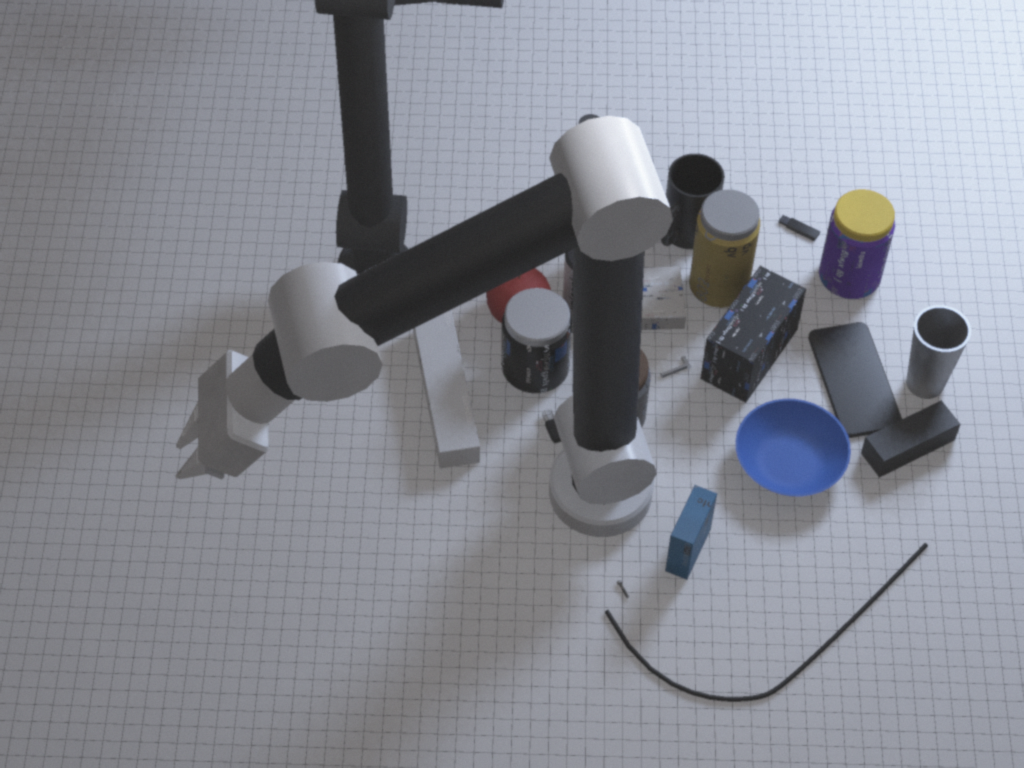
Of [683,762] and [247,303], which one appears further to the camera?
[247,303]

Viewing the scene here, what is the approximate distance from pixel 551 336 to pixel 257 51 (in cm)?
68.0

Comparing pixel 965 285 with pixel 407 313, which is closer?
pixel 407 313

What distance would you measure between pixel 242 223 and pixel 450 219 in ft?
0.868

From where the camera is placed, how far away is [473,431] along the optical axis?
2432 millimetres

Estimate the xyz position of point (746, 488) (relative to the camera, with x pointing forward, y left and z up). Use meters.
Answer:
(2.435, -0.275, -0.122)

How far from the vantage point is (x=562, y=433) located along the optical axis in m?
2.336

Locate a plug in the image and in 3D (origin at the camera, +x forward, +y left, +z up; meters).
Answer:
(799, 227), at (2.642, -0.365, 0.199)

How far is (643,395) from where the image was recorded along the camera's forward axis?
240.6cm

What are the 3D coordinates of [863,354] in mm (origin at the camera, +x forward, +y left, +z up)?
(2533, -428, 36)

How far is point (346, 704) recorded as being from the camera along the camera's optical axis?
2.276 metres

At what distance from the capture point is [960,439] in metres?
2.476

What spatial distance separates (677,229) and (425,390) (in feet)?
1.274

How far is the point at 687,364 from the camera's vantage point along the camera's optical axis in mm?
2524

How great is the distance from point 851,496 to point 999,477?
0.179 meters

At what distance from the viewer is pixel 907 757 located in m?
2.249

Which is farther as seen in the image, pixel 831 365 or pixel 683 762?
pixel 831 365

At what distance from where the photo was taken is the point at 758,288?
248.9cm
